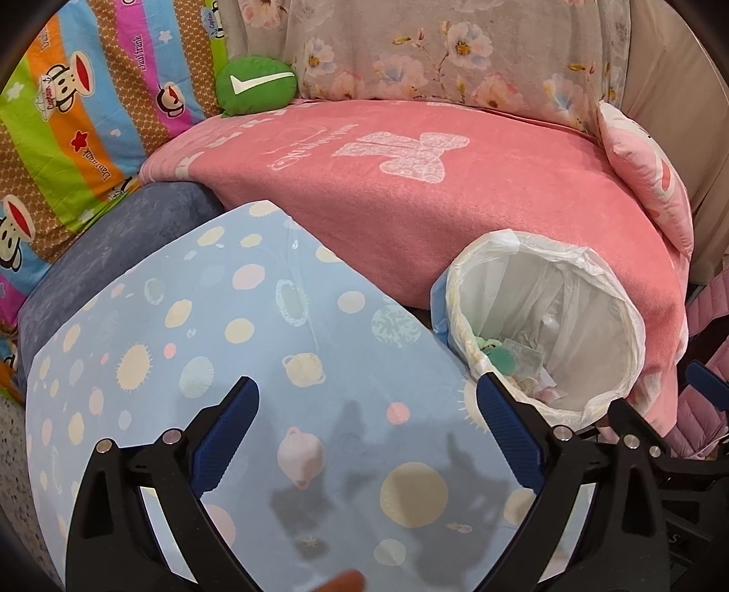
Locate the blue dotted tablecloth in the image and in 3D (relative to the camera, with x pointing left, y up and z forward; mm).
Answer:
[255, 319], at (118, -26, 287)

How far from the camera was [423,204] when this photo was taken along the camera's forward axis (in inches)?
14.75

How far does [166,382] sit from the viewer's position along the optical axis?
0.766 ft

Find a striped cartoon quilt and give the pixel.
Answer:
[82,114]

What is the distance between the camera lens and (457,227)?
14.47 inches

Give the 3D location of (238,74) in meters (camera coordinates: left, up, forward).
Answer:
(0.522, 0.917, 0.798)

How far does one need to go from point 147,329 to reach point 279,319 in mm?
192

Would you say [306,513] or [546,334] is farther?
[546,334]

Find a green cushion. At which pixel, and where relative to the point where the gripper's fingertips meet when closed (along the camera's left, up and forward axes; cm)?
(255,82), offset (44.7, 90.7, 70.6)

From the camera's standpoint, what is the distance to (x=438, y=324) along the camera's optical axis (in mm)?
278

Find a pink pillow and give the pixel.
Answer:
[647,173]

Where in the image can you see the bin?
(634,328)

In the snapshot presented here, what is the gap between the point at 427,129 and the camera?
0.569 metres

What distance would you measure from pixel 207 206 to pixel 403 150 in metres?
0.535

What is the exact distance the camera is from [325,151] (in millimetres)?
489

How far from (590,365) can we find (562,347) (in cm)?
6.6

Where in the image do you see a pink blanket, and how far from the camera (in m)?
(456, 191), 0.366 m

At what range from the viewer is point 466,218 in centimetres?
35.4

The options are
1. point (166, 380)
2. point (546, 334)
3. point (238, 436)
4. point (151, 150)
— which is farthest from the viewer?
point (151, 150)

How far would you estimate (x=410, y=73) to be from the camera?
74.0 cm

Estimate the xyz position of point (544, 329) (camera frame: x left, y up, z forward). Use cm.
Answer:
(-28.4, -5.4, 37.7)

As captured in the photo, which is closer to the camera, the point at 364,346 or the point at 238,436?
the point at 238,436

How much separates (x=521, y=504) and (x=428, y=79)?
1086 mm
